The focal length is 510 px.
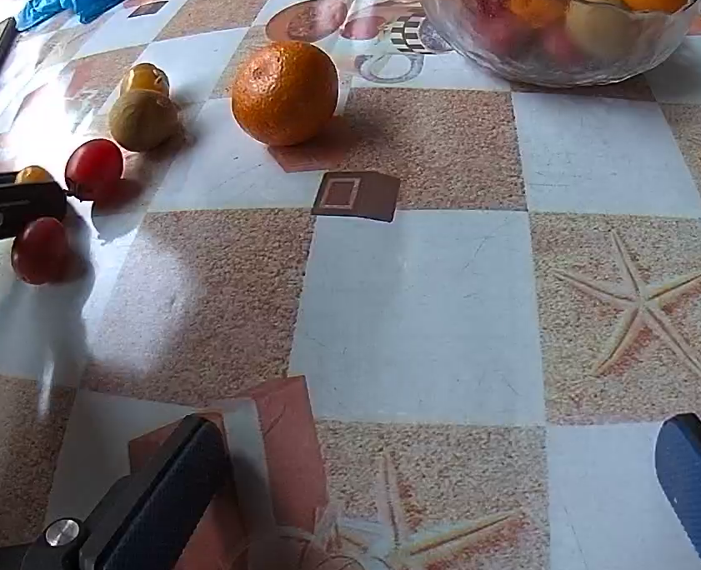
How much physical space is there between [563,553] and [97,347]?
13.6 centimetres

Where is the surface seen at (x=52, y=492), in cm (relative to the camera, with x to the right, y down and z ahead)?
(-8.5, 5.6, 11.7)

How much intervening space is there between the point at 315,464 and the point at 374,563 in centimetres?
2.7

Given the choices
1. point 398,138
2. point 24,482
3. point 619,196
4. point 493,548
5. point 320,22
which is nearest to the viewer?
point 493,548

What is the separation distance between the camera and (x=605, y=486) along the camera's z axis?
99mm

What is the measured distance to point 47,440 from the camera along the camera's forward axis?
0.13m

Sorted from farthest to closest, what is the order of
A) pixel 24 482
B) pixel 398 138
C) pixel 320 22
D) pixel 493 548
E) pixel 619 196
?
1. pixel 320 22
2. pixel 398 138
3. pixel 619 196
4. pixel 24 482
5. pixel 493 548

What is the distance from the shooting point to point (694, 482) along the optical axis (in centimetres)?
7.9

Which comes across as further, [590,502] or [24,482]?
[24,482]

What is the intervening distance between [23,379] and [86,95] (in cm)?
16.3

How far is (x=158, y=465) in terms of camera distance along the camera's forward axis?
0.09m

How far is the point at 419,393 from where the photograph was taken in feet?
0.39

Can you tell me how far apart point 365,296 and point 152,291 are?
6.6 cm

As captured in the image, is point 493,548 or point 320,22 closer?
point 493,548

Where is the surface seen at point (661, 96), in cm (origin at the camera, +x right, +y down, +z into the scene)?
(12.5, -7.9, 17.2)

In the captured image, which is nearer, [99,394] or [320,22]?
[99,394]

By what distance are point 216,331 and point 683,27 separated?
19.3 cm

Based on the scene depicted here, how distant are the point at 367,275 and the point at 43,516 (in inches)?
4.58

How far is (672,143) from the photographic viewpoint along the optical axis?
156 millimetres

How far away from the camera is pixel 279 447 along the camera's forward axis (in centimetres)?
11.8

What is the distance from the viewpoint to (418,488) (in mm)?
107

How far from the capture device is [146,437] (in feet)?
0.40

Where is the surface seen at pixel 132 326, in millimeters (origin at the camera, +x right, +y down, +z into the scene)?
(-66, 12, 144)
